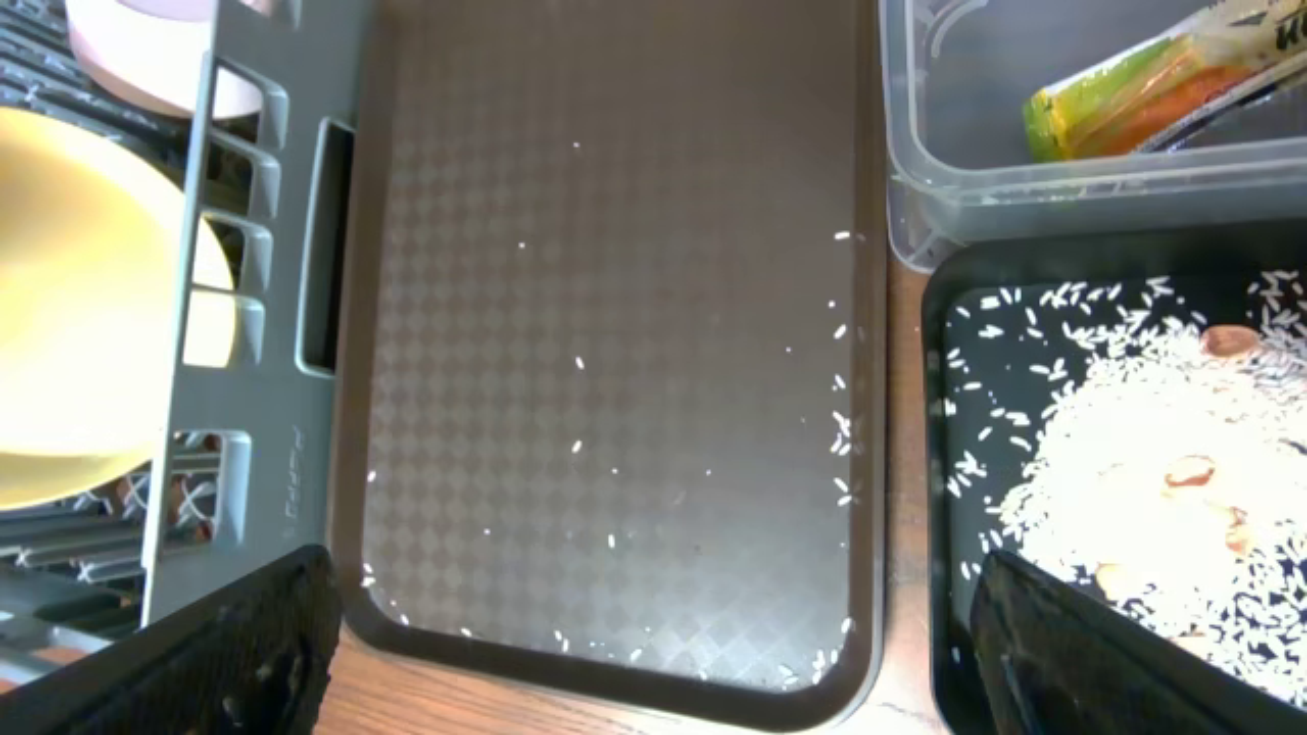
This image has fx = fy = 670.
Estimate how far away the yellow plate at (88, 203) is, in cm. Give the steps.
Physical span ≈ 17.4 cm
Opposite edges: (91, 135), (91, 486)
Apparent span = 486 - 135 = 351 px
Depth = focal length * physical span / apparent span = 670 * 17.4 / 351 = 33.2 cm
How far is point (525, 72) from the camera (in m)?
0.37
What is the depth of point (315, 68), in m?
0.38
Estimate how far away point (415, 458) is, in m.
0.37
